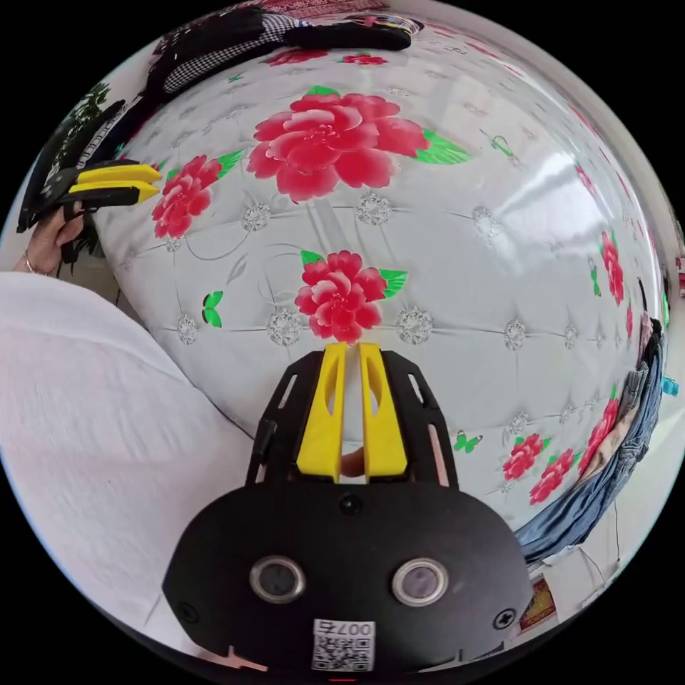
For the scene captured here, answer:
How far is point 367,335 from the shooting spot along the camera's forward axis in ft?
0.424

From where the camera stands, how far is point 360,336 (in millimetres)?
129

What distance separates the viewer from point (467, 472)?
0.421ft
